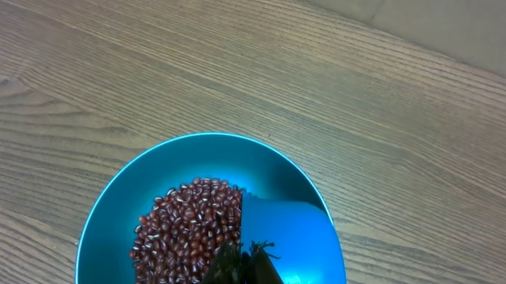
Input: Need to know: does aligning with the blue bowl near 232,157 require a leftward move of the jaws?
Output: Yep
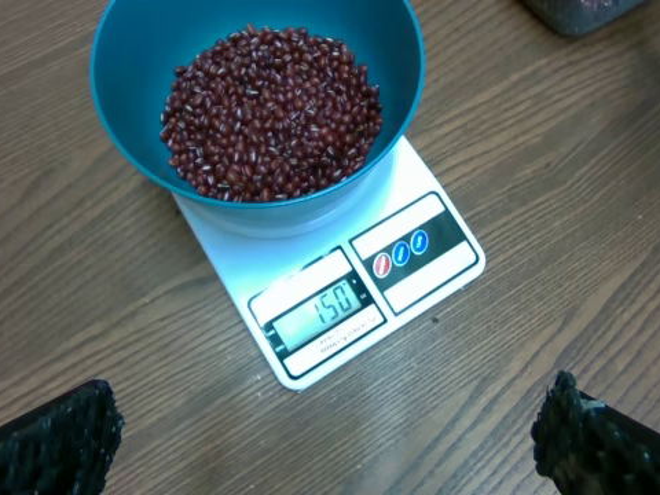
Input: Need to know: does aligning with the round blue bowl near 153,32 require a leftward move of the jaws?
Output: Yep
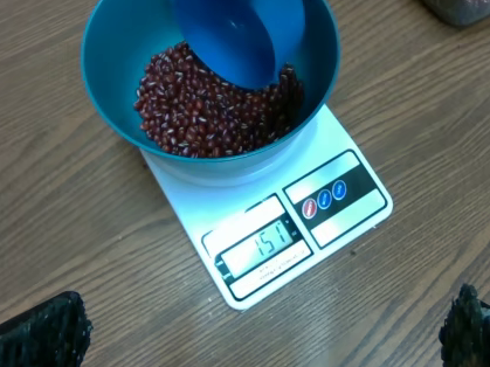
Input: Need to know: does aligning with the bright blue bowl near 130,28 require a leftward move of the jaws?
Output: Yep
